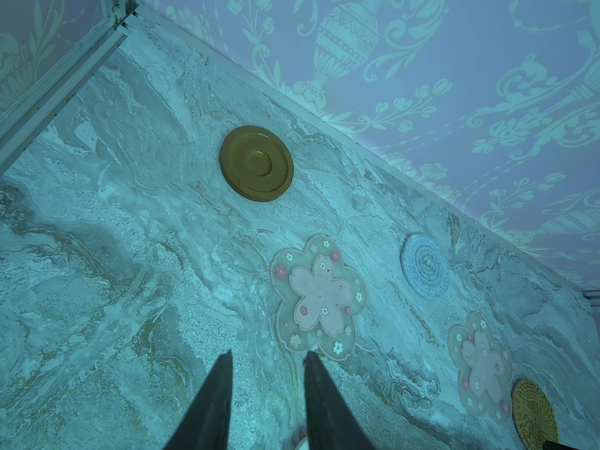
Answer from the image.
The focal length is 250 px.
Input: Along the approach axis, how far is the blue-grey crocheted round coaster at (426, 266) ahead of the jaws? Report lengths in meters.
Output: 0.288
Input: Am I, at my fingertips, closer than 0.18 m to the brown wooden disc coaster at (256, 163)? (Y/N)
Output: N
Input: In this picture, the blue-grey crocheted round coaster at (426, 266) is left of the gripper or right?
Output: right
